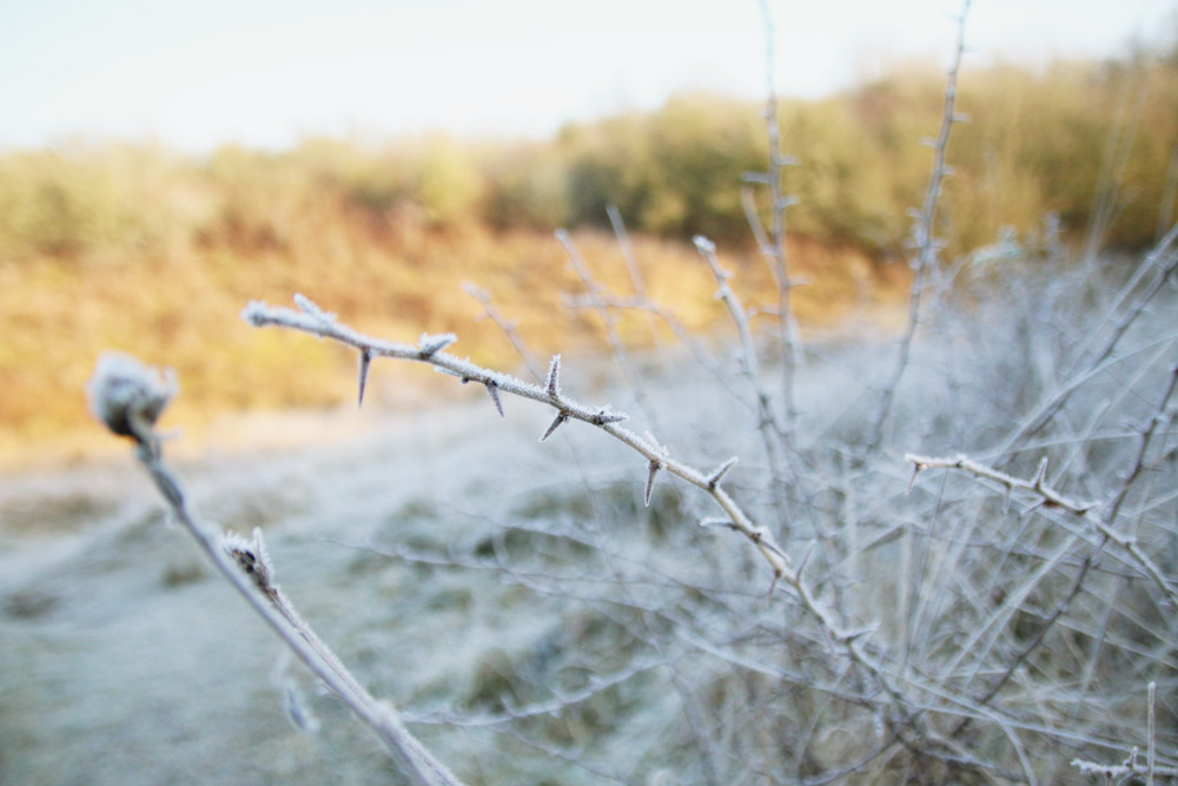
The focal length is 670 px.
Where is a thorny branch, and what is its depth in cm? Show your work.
Position in the image: (624, 436)
Edge pixels: (252, 304), (921, 724)
Apparent size = sqrt((921 - 252)^2 + (724 - 304)^2) = 790 px
Actual size ≈ 22.0 cm
Distance = focal length * actual size / apparent size = 670 * 22.0 / 790 = 18.7 cm
